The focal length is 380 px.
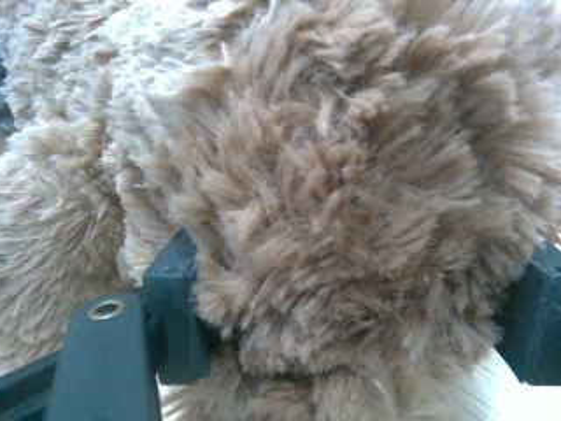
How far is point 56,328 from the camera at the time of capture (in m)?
0.114

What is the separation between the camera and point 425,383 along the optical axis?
7.2cm

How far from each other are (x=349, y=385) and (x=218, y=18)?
74mm

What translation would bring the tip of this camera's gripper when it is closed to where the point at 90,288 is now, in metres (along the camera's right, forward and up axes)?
(-0.075, 0.007, -0.017)

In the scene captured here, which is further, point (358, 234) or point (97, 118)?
point (97, 118)

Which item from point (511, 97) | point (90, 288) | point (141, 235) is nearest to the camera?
point (511, 97)

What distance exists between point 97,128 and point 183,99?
0.045 meters

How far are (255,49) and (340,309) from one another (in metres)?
0.050

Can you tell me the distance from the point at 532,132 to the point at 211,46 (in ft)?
0.202

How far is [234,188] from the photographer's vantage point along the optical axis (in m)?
0.070

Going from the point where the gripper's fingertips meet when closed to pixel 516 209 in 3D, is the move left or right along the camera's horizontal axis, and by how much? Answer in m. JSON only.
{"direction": "right", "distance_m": 0.025}

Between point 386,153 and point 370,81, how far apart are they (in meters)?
0.013

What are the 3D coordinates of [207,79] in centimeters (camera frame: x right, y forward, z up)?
(-1.3, 7.1, 2.4)

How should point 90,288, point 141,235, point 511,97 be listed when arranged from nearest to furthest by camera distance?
point 511,97 → point 141,235 → point 90,288

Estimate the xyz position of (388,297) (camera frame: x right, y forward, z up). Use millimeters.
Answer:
(20, 69, -16)

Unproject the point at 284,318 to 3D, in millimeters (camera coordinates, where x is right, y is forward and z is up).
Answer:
(1, 71, -20)

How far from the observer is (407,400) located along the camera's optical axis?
0.236 feet

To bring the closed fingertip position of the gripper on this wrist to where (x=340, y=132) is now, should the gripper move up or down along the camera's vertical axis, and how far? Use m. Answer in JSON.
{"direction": "up", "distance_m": 0.020}

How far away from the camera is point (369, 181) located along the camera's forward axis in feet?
0.216

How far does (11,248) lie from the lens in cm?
10.7

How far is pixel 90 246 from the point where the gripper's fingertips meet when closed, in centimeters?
7.2

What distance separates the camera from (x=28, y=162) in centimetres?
11.3

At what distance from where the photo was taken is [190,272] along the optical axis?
2.93 inches

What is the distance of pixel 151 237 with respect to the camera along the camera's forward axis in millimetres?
91

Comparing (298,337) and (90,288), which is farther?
(90,288)

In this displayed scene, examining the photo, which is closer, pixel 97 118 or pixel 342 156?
pixel 342 156

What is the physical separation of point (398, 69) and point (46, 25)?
11.1 centimetres
